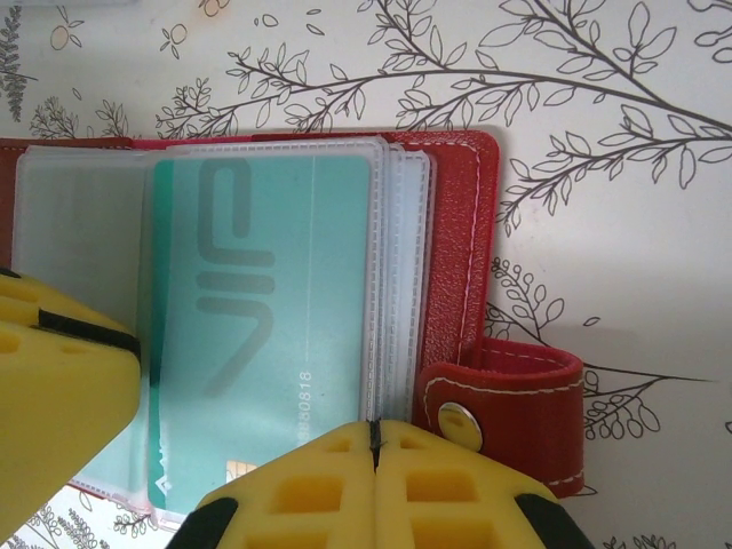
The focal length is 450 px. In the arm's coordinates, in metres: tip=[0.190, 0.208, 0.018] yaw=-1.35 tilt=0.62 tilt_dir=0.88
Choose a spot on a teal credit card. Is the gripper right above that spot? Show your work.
Teal credit card: pixel (260, 237)
Where the gripper would land: (387, 433)
Offset right in the picture ≈ -0.025 m
Offset up in the picture ≈ 0.045 m
Picture right, in the arm's axes = (cos(yaw), sin(yaw)) = (cos(-1.35), sin(-1.35)) = (0.219, -0.976)
Picture up, in the arm's axes = (-sin(yaw), cos(yaw)) = (0.976, 0.219)
Move = offset right × picture right + offset up × picture up = -0.025 × (0.219, -0.976) + 0.045 × (0.976, 0.219) = (0.038, 0.034) m
Target = tip + move = (0.190, 0.208) + (0.038, 0.034) = (0.228, 0.242) m
Distance to move = √(0.038² + 0.034²) = 0.051 m
Lined up (within 0.02 m)? 0.051 ≥ 0.02, so no
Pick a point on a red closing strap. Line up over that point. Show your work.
Red closing strap: pixel (522, 394)
Where the gripper would land: (387, 433)
Offset right in the picture ≈ 0.030 m
Offset up in the picture ≈ 0.016 m
Picture right, in the arm's axes = (cos(yaw), sin(yaw)) = (cos(-1.35), sin(-1.35)) = (0.219, -0.976)
Picture up, in the arm's axes = (-sin(yaw), cos(yaw)) = (0.976, 0.219)
Move = offset right × picture right + offset up × picture up = 0.030 × (0.219, -0.976) + 0.016 × (0.976, 0.219) = (0.022, -0.026) m
Target = tip + move = (0.190, 0.208) + (0.022, -0.026) = (0.212, 0.182) m
Distance to move = √(0.022² + (-0.026)²) = 0.034 m
Lined up before the move (within 0.02 m)? 0.034 ≥ 0.02, so no
